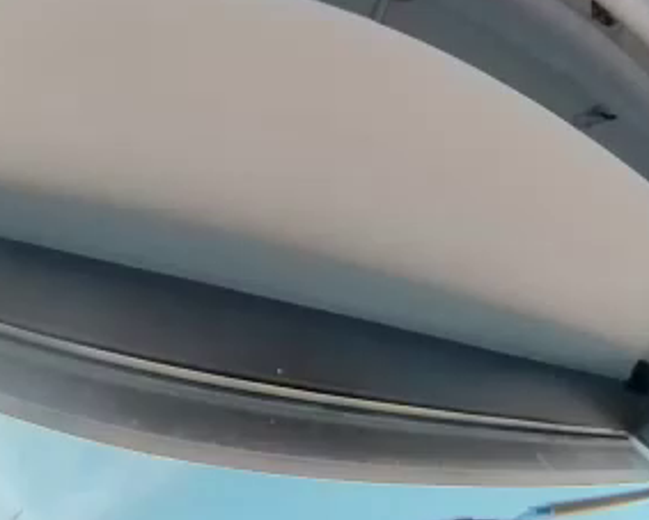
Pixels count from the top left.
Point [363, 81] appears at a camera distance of 34 centimetres.
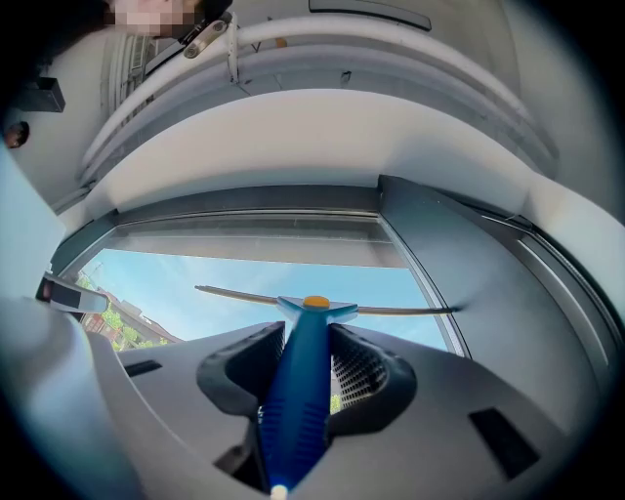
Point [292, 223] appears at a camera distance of 48 centimetres.
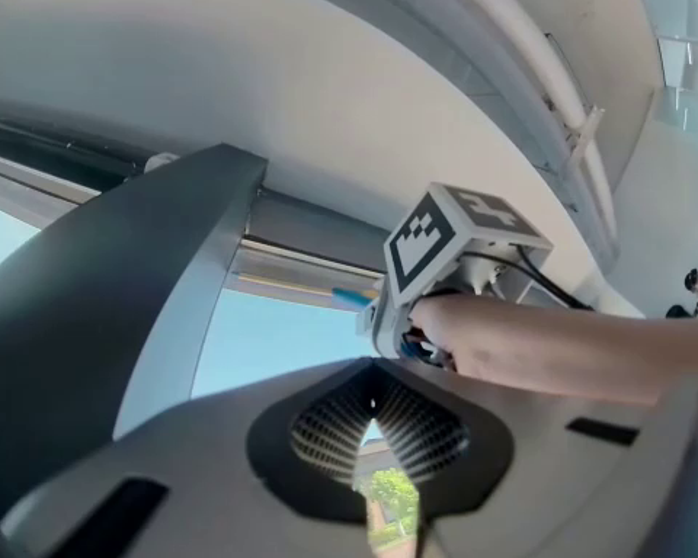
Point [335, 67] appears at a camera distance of 22 centimetres.
